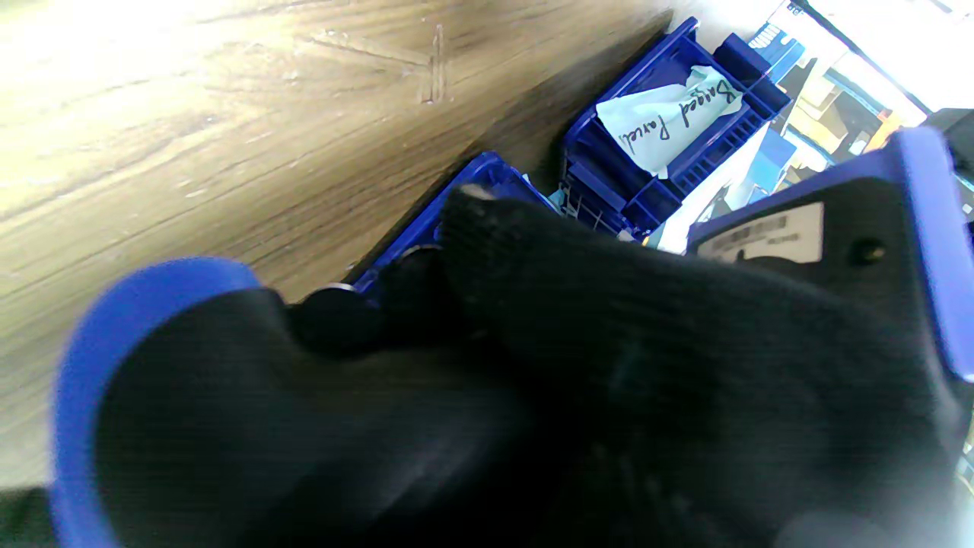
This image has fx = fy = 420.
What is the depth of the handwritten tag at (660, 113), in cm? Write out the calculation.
Actual span: about 12.6 cm
Edge pixels: (623, 150), (710, 67)
Span in pixels = sqrt((710 - 623)^2 + (150 - 67)^2) = 120 px
Distance from the camera = focal length * actual span / span in pixels = 420 * 12.6 / 120 = 44.1 cm
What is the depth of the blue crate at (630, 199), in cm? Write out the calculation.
Actual span: about 12.7 cm
Edge pixels: (618, 81), (706, 176)
Span in pixels = sqrt((706 - 618)^2 + (176 - 81)^2) = 129 px
Distance from the camera = focal length * actual span / span in pixels = 420 * 12.7 / 129 = 41.3 cm
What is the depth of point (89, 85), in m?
0.116
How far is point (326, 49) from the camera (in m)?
0.163
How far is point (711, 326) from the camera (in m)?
0.067
